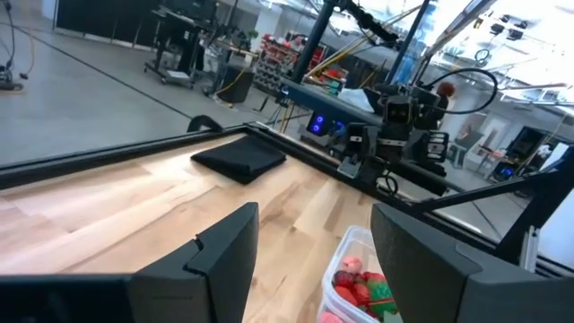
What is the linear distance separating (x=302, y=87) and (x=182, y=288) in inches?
47.17

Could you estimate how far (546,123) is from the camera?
10.588 ft

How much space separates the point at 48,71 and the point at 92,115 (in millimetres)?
1061

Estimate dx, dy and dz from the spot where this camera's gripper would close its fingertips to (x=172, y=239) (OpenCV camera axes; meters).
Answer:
(-0.152, 0.071, 0.240)

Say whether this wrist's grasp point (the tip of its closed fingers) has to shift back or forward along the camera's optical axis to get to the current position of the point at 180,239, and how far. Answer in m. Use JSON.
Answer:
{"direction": "forward", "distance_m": 0.246}

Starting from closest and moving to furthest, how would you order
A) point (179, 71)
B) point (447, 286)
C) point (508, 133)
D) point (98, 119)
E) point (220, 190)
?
point (447, 286) < point (220, 190) < point (98, 119) < point (508, 133) < point (179, 71)

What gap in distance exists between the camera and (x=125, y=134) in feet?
8.019

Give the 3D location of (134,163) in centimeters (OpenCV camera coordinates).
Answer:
(-25.0, -0.2, 46.4)

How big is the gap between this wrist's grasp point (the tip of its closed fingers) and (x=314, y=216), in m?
0.444

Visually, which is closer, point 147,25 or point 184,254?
point 184,254

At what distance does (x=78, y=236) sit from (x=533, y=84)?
4234 mm

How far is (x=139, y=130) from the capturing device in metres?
2.590

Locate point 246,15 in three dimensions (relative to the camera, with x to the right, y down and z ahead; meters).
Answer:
(-0.649, -2.227, 4.318)

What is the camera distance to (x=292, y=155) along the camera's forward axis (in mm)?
819

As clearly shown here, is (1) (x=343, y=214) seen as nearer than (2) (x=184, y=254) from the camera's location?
No

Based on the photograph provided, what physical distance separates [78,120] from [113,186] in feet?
8.117

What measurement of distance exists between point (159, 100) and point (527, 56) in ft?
13.637

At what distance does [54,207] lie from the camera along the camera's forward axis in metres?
0.322

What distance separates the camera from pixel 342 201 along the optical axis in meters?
0.658

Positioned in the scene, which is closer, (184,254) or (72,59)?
(184,254)

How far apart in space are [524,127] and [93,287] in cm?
429.8

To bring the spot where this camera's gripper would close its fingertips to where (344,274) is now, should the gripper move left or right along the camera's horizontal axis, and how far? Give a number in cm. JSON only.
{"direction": "right", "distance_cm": 5.6}

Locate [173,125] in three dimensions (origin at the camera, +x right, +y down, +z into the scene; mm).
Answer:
(-1197, -408, 2989)

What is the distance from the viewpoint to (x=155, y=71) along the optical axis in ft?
13.729

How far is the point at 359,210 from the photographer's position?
2.137 feet

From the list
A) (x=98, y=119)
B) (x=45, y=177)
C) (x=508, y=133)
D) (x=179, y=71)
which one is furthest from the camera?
(x=179, y=71)

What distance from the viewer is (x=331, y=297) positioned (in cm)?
26.6
